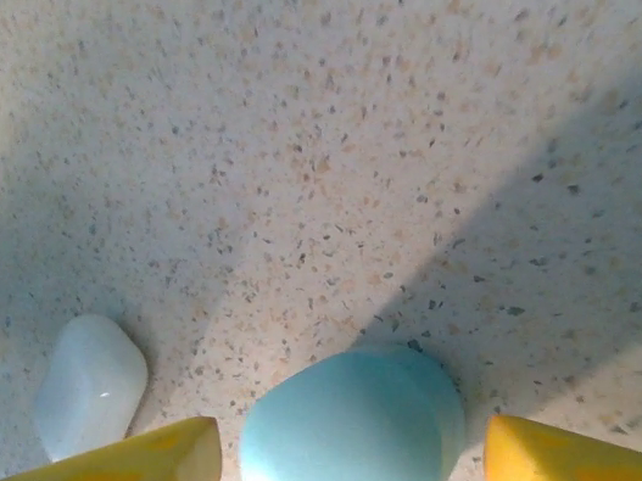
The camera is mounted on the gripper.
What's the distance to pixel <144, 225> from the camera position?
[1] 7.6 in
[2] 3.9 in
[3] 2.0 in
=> 1
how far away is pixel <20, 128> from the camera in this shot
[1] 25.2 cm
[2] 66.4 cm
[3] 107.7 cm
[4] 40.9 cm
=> 1
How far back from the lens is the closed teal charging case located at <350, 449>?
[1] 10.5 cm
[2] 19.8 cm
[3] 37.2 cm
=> 1
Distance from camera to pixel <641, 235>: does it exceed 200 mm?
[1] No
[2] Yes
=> 1
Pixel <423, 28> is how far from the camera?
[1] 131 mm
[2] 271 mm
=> 1
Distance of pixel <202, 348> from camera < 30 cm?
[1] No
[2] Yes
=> 2
